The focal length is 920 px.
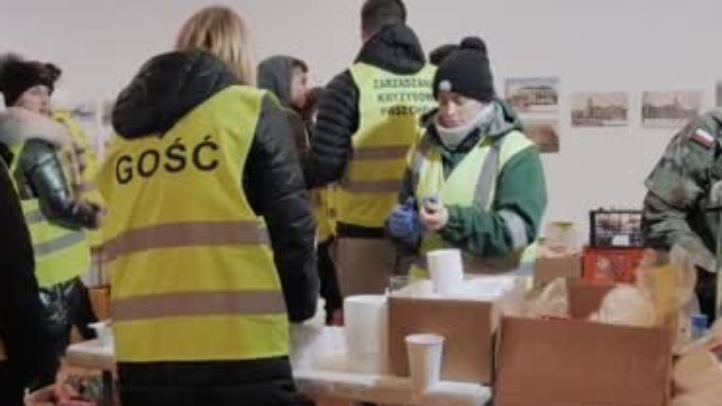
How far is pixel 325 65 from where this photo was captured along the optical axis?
5.29 meters

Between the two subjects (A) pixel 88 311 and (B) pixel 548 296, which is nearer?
(B) pixel 548 296

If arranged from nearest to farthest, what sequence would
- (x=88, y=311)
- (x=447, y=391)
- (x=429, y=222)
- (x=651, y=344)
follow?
(x=651, y=344)
(x=447, y=391)
(x=429, y=222)
(x=88, y=311)

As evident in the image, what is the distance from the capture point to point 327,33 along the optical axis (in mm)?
5266

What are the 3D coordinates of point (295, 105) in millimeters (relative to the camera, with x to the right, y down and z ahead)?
(-303, -450, 4299)

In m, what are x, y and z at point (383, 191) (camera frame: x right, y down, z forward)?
(0.08, -0.04, 3.33)

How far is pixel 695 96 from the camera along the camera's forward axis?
439 cm

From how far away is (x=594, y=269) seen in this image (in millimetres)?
2634

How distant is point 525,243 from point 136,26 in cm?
405

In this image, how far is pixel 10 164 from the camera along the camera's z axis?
313 centimetres

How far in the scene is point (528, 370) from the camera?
153cm

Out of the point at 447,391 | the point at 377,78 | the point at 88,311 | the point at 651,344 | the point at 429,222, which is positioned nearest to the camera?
the point at 651,344

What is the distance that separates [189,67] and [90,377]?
4.35ft

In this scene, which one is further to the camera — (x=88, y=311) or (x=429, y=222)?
(x=88, y=311)

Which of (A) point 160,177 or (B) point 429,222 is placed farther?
(B) point 429,222

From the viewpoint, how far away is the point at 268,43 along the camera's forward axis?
5413 millimetres

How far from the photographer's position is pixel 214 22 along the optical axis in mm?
2056

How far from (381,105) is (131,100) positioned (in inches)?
57.0

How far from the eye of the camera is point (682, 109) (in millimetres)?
4429

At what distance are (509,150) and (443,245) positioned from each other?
32 centimetres

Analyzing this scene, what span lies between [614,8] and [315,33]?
167cm

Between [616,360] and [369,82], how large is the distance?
1.91 m

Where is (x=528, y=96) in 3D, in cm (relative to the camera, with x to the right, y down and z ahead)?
(85, -54, 475)
